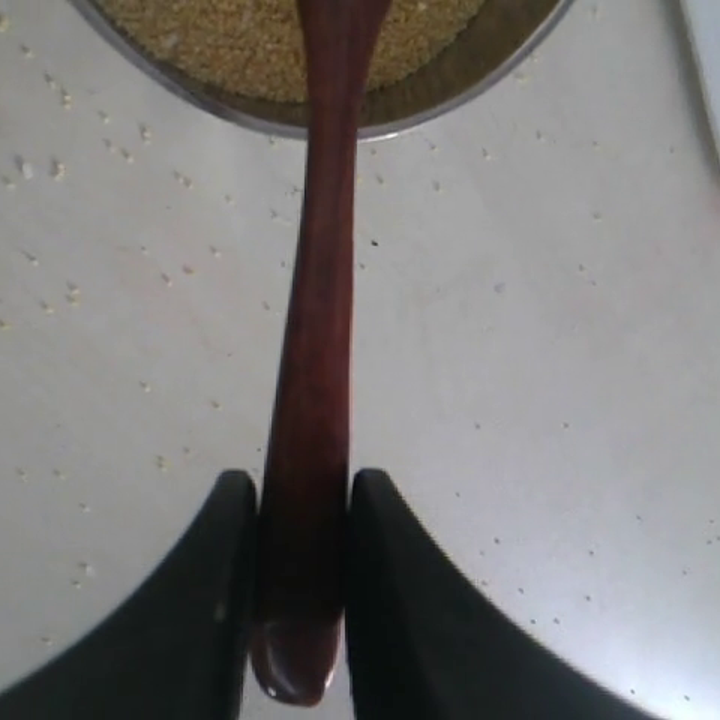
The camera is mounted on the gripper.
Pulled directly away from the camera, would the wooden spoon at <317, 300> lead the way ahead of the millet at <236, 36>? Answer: no
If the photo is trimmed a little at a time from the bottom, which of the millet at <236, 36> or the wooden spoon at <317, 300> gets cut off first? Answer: the wooden spoon
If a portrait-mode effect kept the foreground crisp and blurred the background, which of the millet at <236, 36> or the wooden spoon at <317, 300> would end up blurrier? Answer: the millet
